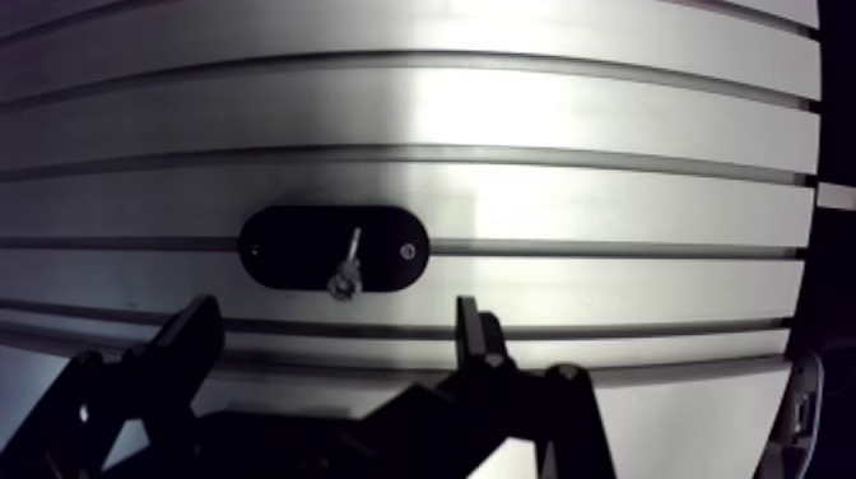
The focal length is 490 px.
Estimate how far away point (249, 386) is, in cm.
27.9
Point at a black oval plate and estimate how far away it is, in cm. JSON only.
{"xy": [296, 237], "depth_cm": 25.1}
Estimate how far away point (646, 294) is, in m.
0.27
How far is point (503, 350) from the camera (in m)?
0.14
